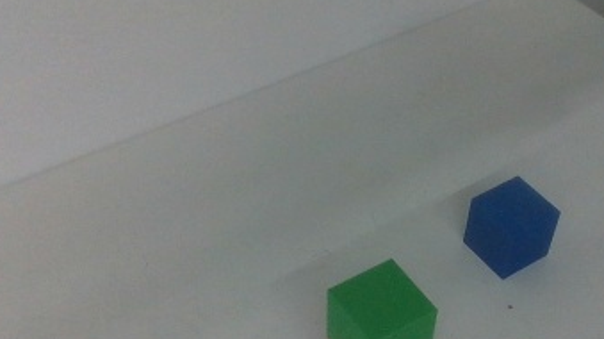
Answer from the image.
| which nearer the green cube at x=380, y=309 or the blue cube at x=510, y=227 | the green cube |
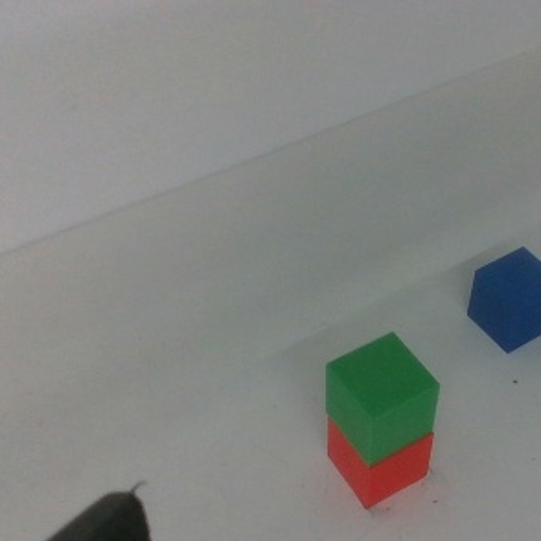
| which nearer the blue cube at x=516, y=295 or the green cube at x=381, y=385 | the green cube |
